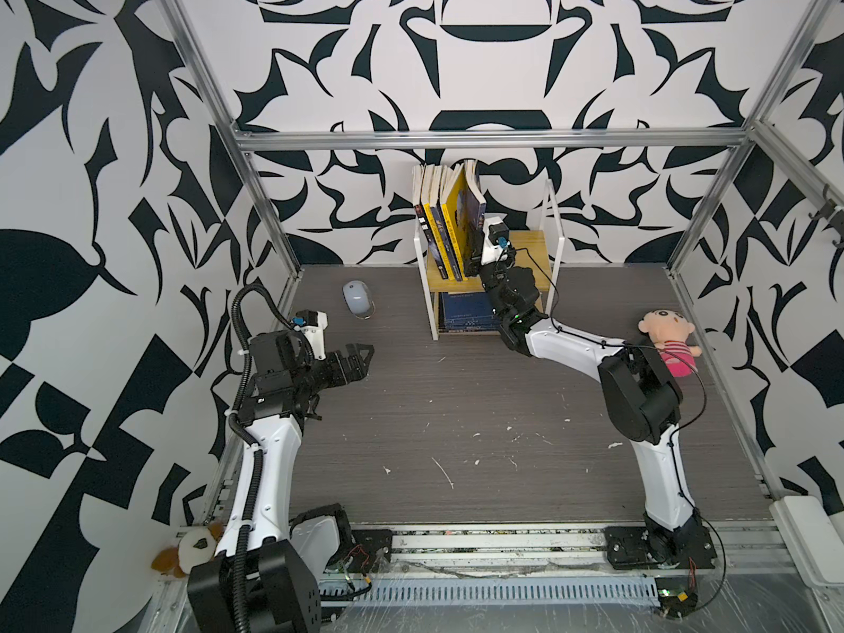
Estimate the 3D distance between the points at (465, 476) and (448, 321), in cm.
36.0
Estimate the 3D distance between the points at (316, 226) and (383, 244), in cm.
19.8
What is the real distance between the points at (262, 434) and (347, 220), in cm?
76.8
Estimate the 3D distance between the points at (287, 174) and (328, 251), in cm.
27.2
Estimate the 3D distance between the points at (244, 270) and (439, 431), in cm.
64.5
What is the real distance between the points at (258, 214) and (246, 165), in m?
0.145
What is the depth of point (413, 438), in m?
0.901
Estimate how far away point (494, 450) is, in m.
0.883
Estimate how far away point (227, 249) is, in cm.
95.8
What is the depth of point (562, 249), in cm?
81.1
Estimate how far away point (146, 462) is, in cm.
70.3
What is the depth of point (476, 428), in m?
0.917
